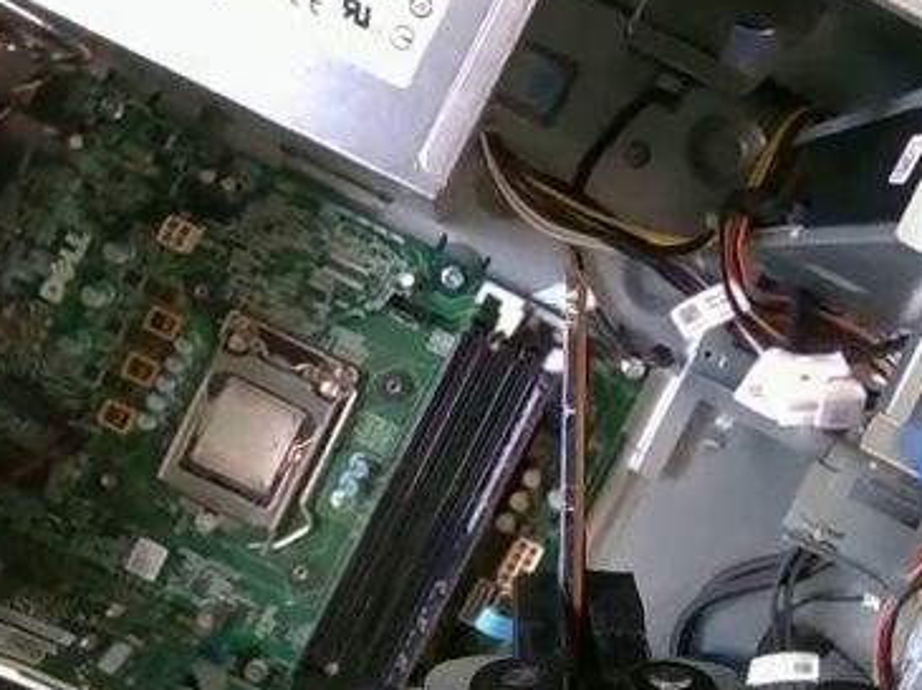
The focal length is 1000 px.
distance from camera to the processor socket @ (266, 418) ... 35 cm
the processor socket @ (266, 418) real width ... 5 cm
